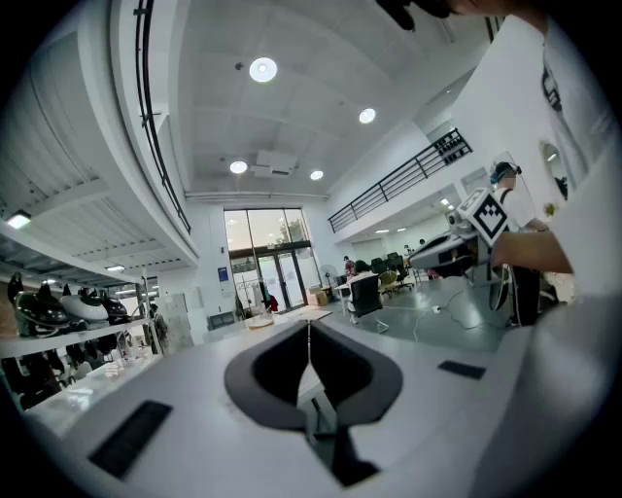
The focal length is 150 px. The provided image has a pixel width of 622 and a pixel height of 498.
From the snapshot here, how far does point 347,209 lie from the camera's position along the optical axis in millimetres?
6159

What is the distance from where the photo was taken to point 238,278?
181.59 inches

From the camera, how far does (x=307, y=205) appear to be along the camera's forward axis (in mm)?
6718

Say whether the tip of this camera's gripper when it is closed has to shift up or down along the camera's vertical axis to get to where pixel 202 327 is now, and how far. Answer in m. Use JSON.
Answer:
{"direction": "down", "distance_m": 2.059}

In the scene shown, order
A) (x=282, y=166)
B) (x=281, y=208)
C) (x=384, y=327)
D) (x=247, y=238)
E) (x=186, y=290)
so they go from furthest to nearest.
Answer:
(x=281, y=208) → (x=247, y=238) → (x=282, y=166) → (x=186, y=290) → (x=384, y=327)

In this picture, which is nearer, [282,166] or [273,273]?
[282,166]

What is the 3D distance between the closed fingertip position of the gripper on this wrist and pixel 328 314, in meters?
4.20

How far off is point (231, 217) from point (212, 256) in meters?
1.70

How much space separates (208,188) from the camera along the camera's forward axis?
4.58 meters

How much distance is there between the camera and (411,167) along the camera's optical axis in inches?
146.84

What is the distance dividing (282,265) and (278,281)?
0.67 metres

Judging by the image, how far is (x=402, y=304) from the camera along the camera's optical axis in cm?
276.3

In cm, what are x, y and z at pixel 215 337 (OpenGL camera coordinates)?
(-124.1, -116.8, -158.2)

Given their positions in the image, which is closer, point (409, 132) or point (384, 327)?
point (384, 327)

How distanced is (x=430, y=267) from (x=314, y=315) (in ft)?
14.14

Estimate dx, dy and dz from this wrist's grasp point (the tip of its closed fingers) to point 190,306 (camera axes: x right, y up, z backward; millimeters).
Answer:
(-3276, -1548, -3160)

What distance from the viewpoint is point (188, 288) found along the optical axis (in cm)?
354.0

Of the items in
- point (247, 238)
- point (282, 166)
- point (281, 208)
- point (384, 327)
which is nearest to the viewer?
point (384, 327)

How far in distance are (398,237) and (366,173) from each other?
12.738 ft

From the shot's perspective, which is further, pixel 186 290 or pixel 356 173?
pixel 356 173

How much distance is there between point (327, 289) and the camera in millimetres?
5579

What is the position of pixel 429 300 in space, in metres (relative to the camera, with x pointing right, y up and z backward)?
(2.469, -1.043, -2.420)

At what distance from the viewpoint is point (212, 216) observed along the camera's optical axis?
4547 mm

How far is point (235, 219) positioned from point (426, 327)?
6122 millimetres

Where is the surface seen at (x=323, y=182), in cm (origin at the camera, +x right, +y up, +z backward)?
(70.5, 327.8, -676.4)

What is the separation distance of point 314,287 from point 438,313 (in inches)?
179.32

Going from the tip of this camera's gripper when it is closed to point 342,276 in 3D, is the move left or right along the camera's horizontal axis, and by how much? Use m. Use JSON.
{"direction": "right", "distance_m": 1.359}
